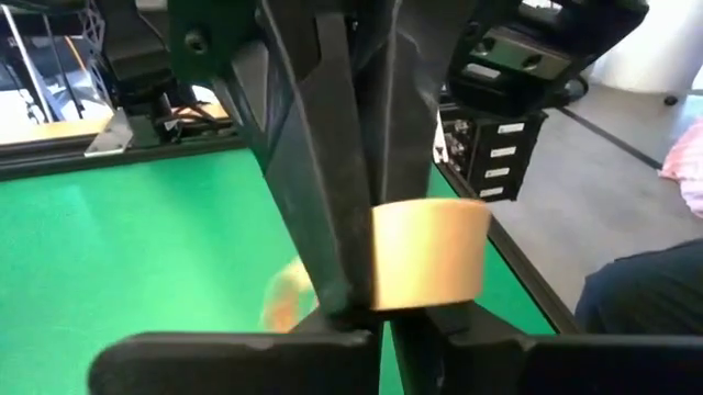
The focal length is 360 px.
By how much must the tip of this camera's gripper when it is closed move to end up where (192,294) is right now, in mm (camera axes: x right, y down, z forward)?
(-151, 62, 199)

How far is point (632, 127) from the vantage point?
2.075 metres

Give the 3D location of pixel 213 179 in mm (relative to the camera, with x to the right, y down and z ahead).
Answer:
(-174, -28, 440)

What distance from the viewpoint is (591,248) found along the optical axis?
1350 mm

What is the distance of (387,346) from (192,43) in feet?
0.802

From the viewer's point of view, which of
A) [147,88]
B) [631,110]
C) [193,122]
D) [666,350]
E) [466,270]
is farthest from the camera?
[631,110]

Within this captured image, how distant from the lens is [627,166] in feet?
5.818

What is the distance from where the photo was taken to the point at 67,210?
1.320 ft

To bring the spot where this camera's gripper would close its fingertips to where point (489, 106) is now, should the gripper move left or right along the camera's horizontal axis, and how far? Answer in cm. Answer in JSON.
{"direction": "right", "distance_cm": 4.3}

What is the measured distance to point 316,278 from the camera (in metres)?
0.067

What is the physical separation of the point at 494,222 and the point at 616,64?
2873 mm

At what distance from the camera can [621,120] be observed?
215.1 cm

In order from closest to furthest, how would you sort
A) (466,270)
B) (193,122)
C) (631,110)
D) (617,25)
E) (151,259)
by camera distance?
(466,270) < (617,25) < (151,259) < (193,122) < (631,110)

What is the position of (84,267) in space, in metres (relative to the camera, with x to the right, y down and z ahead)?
(-0.258, 0.062, 0.336)

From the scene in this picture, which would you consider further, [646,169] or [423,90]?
[646,169]

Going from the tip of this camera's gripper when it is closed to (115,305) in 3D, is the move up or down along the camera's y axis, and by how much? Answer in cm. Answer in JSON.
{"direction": "down", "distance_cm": 7.0}

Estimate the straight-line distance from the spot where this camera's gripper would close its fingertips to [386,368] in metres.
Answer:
0.177

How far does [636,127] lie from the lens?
2.074 m

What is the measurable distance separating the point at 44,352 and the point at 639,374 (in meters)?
0.368

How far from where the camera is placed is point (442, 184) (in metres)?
0.417

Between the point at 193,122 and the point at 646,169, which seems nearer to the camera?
the point at 193,122

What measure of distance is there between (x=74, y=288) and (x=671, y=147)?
2.555 metres

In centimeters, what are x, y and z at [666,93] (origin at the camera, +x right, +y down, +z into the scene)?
(214.1, -74.5, 242.0)

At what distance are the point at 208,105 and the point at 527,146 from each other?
1.687 ft

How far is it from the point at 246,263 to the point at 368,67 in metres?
0.298

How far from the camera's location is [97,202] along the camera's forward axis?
0.411m

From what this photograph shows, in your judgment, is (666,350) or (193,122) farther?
(193,122)
